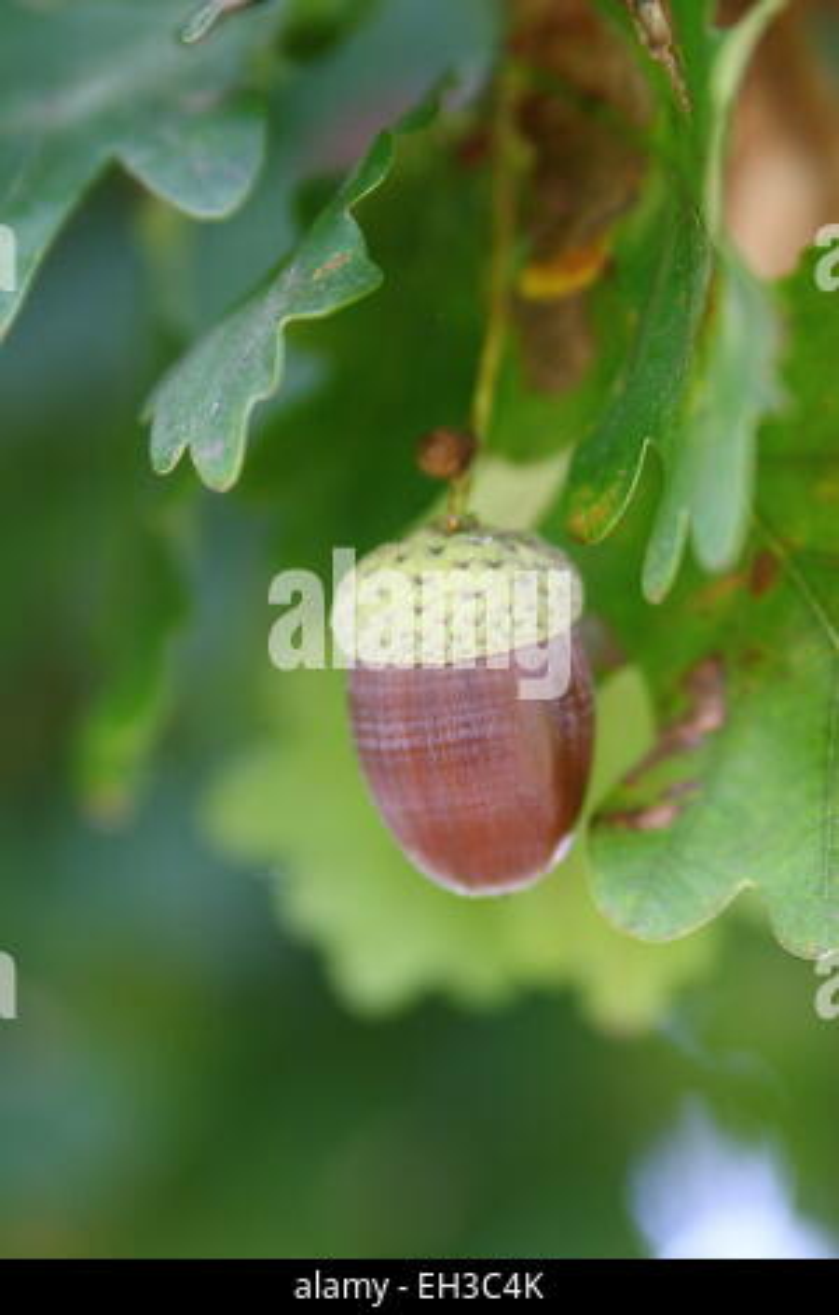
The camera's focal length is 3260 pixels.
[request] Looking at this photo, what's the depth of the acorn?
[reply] It's roughly 22.8 centimeters from the lens.
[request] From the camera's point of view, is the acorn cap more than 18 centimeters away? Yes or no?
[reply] Yes
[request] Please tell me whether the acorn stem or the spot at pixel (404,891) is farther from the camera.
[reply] The farther one is the spot at pixel (404,891).
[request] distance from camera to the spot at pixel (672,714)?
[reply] About 24.1 centimeters.
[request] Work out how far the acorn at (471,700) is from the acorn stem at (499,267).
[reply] I get 4.5 centimeters.
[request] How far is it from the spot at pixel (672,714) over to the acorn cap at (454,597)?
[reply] roughly 2.0 centimeters
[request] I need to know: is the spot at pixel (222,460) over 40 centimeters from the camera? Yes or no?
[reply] No
